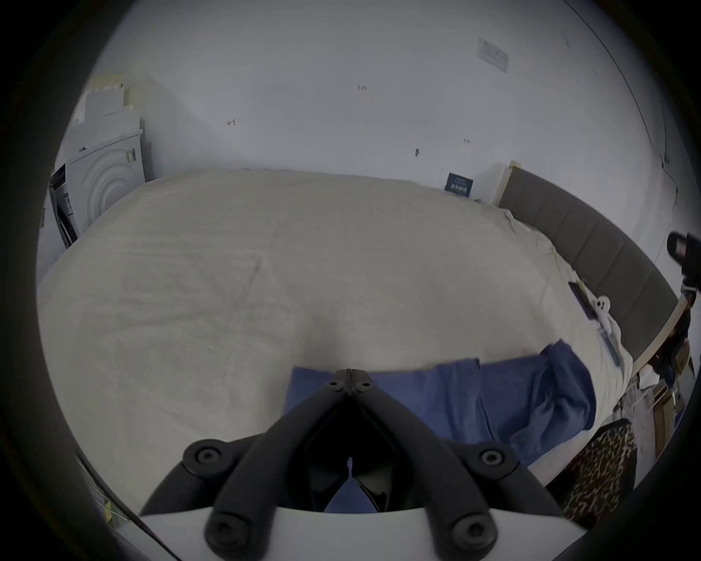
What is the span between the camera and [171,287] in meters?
0.24

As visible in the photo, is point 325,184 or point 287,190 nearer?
point 287,190

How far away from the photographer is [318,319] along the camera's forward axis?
25.5 centimetres

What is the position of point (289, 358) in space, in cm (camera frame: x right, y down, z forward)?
(-6.7, 8.4, 20.9)

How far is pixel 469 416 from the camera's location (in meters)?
0.17

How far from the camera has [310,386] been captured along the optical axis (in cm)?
18.6

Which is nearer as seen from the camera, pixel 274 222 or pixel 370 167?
pixel 274 222

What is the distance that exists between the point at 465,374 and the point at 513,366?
0.10 metres

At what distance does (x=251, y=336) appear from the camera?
0.719 feet

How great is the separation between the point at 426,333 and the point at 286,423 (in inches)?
9.40

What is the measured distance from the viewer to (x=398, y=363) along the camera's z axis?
0.23m

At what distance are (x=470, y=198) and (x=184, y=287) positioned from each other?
1.38 metres

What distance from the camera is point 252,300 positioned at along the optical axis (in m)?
0.26

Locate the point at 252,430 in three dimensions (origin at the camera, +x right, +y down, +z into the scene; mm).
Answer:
(-91, 137, 144)

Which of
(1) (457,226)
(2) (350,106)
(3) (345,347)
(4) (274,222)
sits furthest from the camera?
(2) (350,106)

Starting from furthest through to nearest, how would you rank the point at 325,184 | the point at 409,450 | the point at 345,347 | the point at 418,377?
the point at 325,184
the point at 345,347
the point at 418,377
the point at 409,450

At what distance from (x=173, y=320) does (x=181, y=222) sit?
1.042ft

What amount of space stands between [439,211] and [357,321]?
0.58m

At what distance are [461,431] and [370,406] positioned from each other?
0.565 feet

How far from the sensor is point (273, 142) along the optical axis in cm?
84.1

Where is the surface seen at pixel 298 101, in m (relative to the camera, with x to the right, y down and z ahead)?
(-0.251, -0.858, 0.720)

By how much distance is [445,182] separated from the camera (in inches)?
40.06

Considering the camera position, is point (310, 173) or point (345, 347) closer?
point (345, 347)
